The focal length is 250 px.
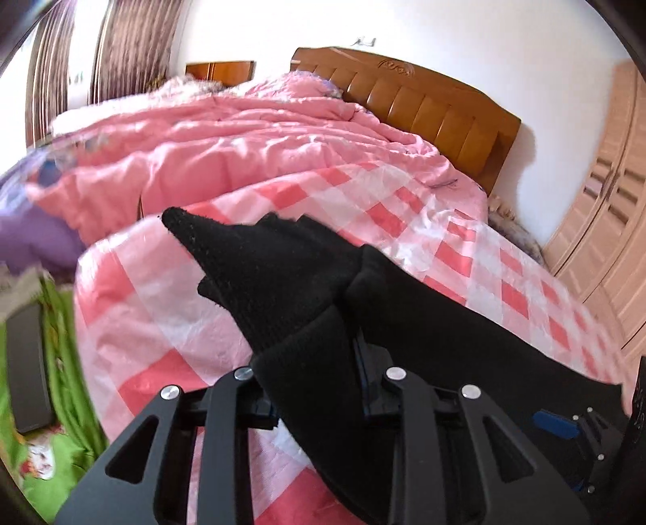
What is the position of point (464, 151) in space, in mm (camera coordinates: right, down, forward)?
(856, -682, 1202)

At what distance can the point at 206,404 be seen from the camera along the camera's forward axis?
67mm

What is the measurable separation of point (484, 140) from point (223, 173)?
1.483m

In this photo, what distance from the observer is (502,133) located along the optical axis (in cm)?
105.1

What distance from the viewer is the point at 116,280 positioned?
14.7cm

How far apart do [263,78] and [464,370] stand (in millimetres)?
1612

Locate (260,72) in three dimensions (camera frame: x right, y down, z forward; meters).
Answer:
(-0.581, -1.838, 1.788)

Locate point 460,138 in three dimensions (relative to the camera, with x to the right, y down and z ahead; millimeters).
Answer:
(833, -764, 1185)

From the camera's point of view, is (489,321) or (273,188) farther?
(273,188)

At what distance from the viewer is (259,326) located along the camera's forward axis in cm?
8.3

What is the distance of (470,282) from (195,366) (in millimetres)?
300

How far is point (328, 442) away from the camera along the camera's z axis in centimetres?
7.7

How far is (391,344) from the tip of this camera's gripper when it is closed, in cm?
5.4

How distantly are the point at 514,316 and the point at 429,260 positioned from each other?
140 mm

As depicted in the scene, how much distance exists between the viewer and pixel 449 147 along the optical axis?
4.070 feet

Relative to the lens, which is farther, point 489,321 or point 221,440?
point 489,321

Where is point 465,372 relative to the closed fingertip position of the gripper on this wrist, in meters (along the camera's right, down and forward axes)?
(0.110, 0.047, 0.024)

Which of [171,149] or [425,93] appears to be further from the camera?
[425,93]

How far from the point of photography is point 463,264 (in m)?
0.299

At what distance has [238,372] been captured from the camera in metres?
0.081

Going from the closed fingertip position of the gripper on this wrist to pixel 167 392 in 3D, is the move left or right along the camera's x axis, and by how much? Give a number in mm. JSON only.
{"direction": "left", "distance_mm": 51}

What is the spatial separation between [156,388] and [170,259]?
0.106m

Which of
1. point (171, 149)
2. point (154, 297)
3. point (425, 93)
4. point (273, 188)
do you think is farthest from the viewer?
point (425, 93)

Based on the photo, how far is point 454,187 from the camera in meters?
0.973

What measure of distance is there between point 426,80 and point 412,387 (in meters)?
1.752

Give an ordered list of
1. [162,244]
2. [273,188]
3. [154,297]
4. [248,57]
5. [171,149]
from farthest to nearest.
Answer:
[248,57]
[171,149]
[273,188]
[162,244]
[154,297]

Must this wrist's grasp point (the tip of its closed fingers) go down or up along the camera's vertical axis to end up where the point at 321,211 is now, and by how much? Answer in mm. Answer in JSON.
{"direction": "up", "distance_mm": 99}
